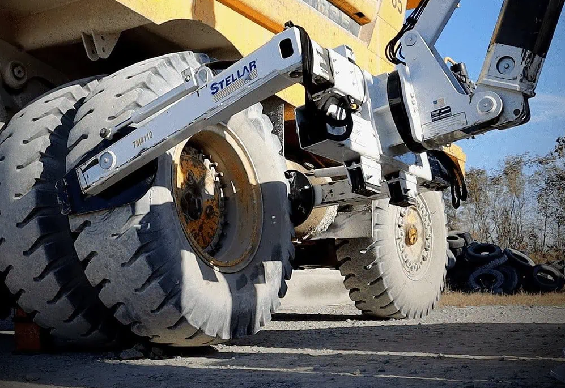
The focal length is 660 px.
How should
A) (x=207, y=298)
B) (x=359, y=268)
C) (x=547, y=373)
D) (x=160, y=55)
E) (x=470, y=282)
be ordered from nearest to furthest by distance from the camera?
(x=547, y=373) < (x=207, y=298) < (x=160, y=55) < (x=359, y=268) < (x=470, y=282)

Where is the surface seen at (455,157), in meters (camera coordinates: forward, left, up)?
(7.31, -1.93, 0.41)

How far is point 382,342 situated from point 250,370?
1398 mm

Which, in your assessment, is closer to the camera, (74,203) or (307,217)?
(74,203)

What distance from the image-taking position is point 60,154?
134 inches

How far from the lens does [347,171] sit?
11.1 ft

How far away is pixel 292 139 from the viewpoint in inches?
206

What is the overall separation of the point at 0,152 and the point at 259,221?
1.46m

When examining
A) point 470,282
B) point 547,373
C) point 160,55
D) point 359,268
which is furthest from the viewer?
point 470,282

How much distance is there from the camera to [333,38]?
5221mm

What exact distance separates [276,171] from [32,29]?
1.63 metres

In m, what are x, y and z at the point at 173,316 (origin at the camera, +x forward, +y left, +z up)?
(3.15, 0.52, -0.59)

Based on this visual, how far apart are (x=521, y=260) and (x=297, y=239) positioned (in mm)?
5720

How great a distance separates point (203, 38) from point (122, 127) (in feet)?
3.66

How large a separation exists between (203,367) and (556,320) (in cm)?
369

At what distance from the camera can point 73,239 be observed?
3.27 meters

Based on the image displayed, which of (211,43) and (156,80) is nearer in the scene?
(156,80)

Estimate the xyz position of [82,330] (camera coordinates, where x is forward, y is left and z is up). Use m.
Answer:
(3.40, 1.03, -0.71)

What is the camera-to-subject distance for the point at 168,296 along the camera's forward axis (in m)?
3.12

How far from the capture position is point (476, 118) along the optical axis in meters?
3.27

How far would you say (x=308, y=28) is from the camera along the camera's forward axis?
4.83 m

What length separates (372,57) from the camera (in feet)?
19.6
